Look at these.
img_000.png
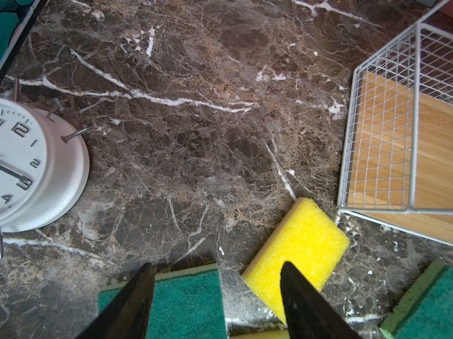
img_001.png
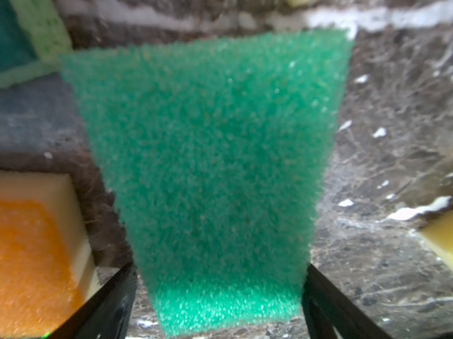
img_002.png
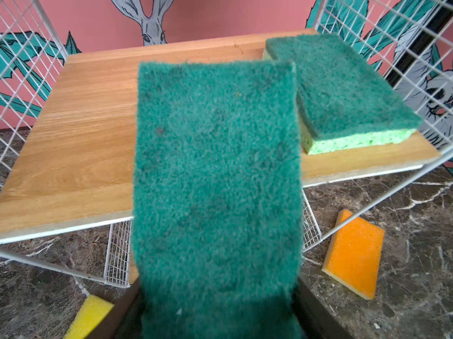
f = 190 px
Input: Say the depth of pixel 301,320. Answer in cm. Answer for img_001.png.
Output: 14.5
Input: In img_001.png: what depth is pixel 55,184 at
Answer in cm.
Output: 6.6
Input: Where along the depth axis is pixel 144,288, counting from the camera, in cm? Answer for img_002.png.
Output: 6.3
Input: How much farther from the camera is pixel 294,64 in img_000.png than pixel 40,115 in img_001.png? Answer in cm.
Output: 21.4
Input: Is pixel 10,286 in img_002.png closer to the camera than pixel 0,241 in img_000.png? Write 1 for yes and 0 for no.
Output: 0
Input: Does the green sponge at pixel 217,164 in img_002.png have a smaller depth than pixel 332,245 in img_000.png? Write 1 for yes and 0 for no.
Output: 1
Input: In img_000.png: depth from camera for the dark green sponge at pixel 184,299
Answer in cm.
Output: 18.6
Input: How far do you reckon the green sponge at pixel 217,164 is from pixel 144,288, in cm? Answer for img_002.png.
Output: 4.6
